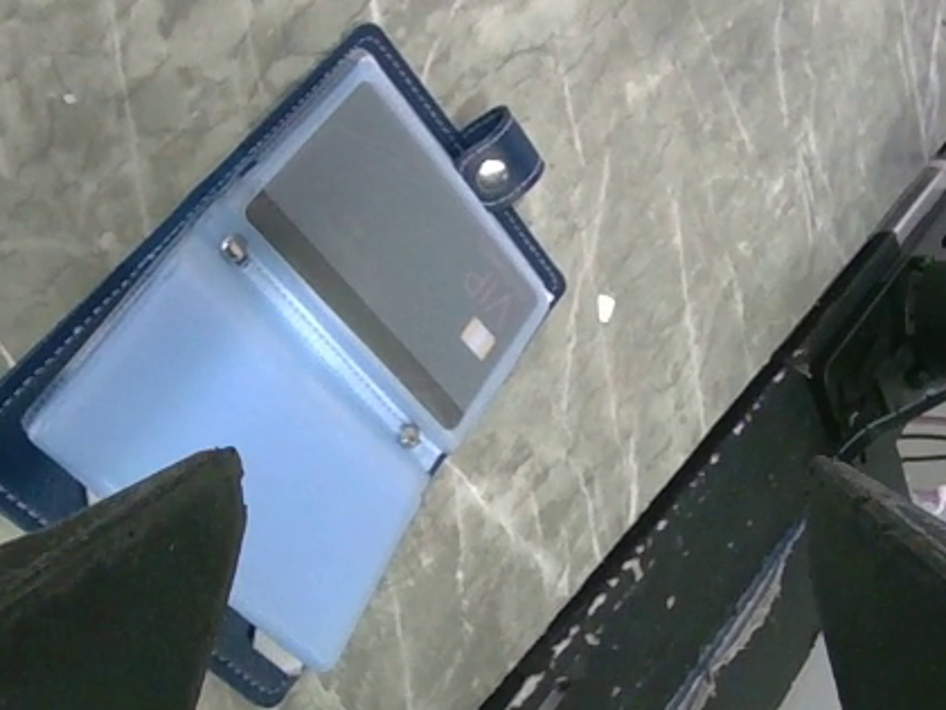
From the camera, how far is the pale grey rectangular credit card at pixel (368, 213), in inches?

10.2 in.

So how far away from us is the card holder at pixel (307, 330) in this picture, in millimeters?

247 mm.

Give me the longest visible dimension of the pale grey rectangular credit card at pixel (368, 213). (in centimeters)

8.5 cm.

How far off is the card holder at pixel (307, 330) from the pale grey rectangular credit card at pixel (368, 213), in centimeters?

3.6 cm.

